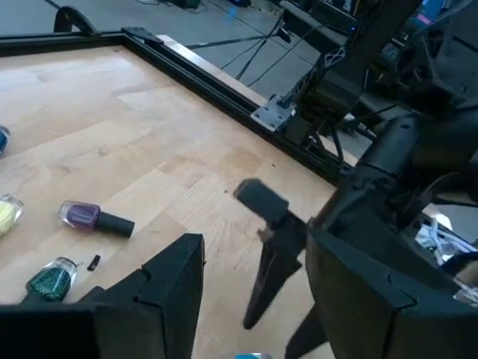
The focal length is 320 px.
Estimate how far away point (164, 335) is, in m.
0.06
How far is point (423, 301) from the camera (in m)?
0.06
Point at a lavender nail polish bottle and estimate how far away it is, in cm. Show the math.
Position in the image: (83, 214)
Endpoints: (58, 213), (133, 224)
Size in pixels = sqrt((133 - 58)^2 + (224 - 213)^2) = 76 px
Real size: about 6.2 cm
Depth = focal length * real size / size in pixels = 320 * 6.2 / 76 = 26.1 cm
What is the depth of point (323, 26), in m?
0.98
